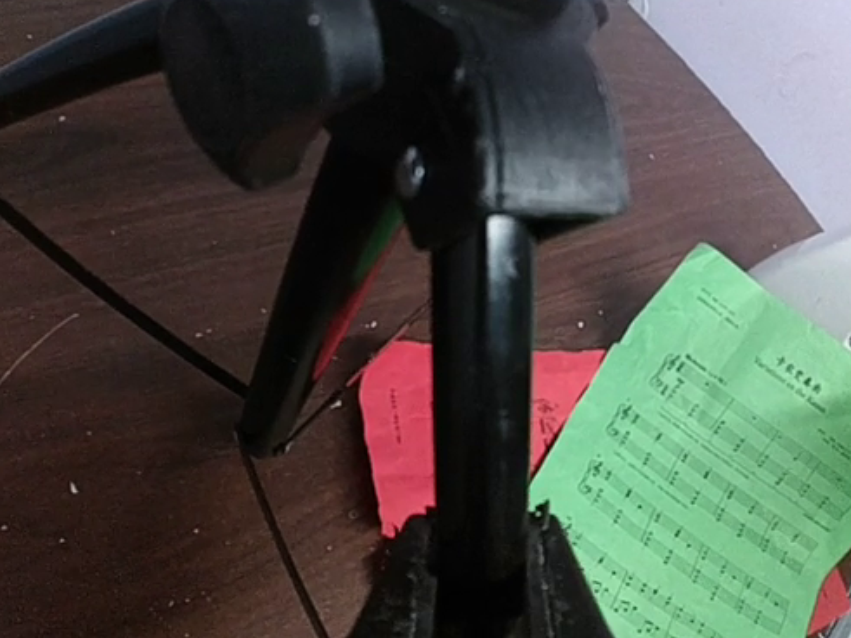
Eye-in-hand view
If I'm facing the camera, should I look to my right or left of the pale scratch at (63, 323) to find the green paper page?

Left.

If a marble started at the green paper page and rolled straight toward the right edge of the photo, would it cross the photo's centre line?

No.

If someone wrongly assumed the pale scratch and the green paper page were equally far from the camera, would they overestimate or underestimate how big the pale scratch is compared with the green paper page?

Overestimate.

Someone facing the camera is told to glance toward the pale scratch. With 12 o'clock straight ahead, should they glance nearer 9 o'clock or 3 o'clock?

3 o'clock.

